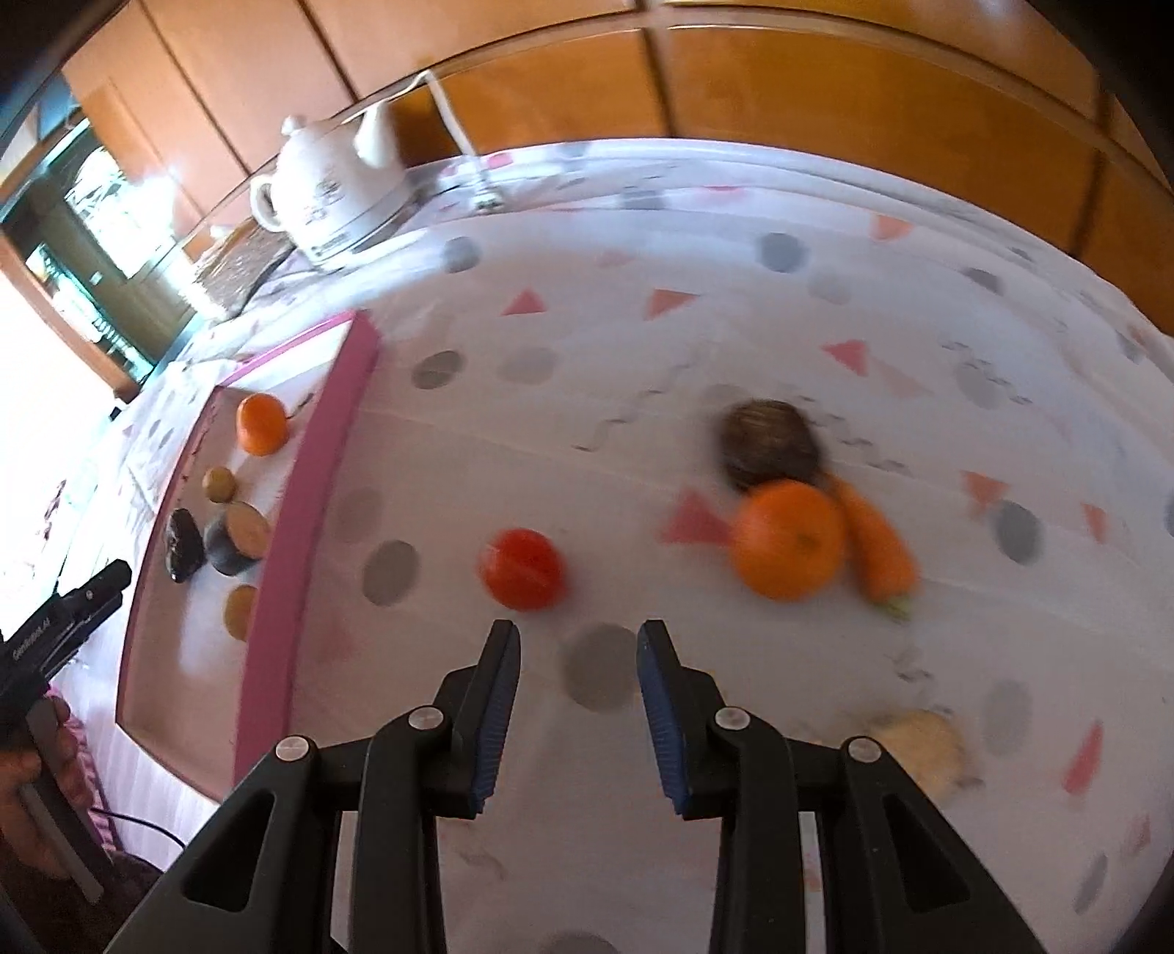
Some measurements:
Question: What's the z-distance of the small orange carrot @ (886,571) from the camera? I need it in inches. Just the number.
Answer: 5

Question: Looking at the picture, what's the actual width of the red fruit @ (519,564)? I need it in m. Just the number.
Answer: 0.03

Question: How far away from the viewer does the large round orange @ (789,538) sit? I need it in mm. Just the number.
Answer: 124

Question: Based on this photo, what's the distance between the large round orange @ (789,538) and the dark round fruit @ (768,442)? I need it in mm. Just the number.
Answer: 44

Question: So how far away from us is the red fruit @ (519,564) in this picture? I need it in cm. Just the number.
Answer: 15

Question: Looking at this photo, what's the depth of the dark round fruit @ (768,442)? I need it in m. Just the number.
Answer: 0.15

